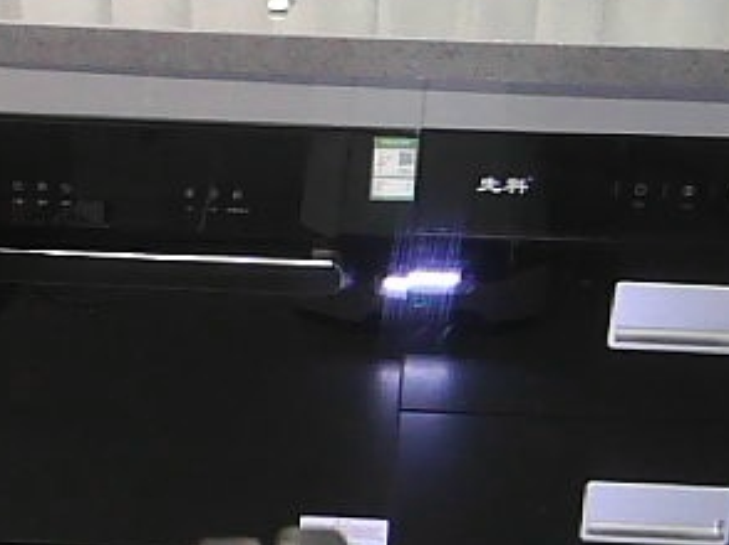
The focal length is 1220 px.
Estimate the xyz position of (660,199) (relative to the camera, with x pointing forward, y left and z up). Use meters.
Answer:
(1.255, -0.289, 0.071)

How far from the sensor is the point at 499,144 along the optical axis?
1.227 metres

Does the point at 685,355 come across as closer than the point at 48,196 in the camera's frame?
No

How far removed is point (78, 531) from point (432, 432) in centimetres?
41.1

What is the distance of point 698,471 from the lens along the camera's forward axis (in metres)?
1.370

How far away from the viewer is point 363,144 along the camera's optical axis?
4.007 feet

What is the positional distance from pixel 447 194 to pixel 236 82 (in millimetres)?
236

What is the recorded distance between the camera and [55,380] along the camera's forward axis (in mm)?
1291

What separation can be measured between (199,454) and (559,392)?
0.390 metres

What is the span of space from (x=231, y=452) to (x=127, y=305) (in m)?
0.203

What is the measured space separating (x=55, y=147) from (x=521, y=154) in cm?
45.8

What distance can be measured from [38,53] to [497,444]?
0.628 m

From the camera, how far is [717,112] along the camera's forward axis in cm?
122.1

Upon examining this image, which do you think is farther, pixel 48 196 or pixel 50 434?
pixel 50 434

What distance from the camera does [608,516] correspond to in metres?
1.386

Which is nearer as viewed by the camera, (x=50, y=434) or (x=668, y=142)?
(x=668, y=142)

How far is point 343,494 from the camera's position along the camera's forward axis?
4.469ft

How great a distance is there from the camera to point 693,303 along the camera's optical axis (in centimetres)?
129.7

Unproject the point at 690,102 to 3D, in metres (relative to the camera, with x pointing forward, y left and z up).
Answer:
(1.217, -0.307, 0.160)

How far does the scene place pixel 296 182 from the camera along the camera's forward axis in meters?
1.231

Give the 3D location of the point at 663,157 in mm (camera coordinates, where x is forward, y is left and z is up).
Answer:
(1239, -287, 111)
